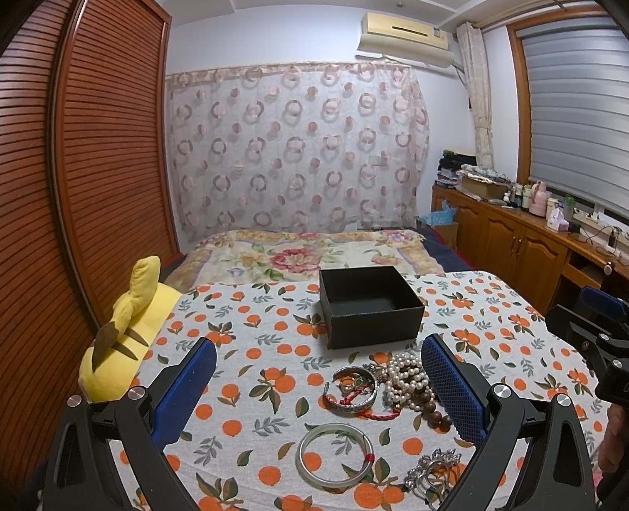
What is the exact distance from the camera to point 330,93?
185.5 cm

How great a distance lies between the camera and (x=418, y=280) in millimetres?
491

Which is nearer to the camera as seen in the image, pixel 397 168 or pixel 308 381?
pixel 308 381

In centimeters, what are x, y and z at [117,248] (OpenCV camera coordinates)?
(-72.7, -3.5, 74.1)

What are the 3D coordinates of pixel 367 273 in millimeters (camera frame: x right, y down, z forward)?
(89, 30, 422)

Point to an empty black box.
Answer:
[371, 306]

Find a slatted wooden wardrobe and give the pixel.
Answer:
(70, 191)

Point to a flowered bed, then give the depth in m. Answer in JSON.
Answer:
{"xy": [303, 254], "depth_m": 1.330}

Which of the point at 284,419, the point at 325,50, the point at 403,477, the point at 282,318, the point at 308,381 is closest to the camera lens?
the point at 403,477

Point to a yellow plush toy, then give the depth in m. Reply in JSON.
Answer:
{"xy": [124, 333], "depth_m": 0.444}

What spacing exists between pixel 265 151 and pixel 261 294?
6.043ft

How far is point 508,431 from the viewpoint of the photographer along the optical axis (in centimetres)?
4.1

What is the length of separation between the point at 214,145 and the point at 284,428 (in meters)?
2.203

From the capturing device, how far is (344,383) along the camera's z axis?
27.1 cm

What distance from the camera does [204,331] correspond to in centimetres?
35.7

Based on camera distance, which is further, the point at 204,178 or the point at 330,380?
the point at 204,178

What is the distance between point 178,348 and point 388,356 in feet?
0.972

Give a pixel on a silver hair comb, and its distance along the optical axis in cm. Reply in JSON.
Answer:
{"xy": [434, 472], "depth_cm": 15.2}

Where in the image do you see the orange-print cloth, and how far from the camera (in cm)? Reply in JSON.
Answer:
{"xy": [253, 337], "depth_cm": 34.8}

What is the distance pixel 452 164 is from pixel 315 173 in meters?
1.235

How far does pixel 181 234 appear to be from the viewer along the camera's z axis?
2190 millimetres

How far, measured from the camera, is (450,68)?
1.767 metres

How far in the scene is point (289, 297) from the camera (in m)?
0.446
